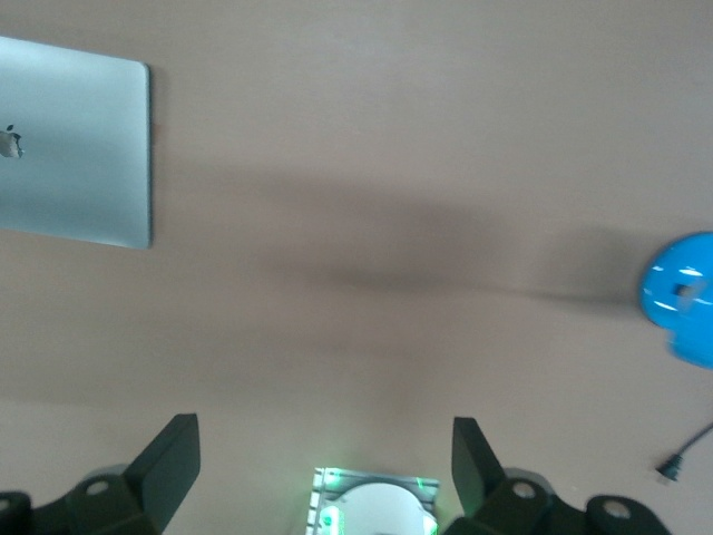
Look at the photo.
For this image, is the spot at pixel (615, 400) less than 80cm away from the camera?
yes
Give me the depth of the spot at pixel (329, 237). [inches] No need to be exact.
21in from the camera.
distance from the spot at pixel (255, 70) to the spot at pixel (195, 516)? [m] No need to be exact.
roughly 0.69m
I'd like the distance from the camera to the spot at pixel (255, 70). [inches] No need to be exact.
Close to 18in.
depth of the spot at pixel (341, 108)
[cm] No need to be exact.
Approximately 48cm.
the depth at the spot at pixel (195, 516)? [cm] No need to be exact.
I'd estimate 71cm.
